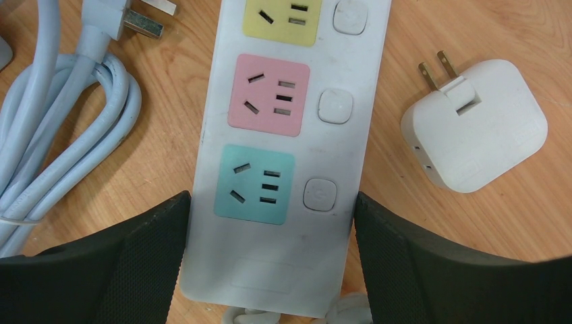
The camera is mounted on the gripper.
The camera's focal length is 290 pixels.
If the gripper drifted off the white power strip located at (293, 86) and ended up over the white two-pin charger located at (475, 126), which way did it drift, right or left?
Right.
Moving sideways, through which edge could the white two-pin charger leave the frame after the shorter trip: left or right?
Right.
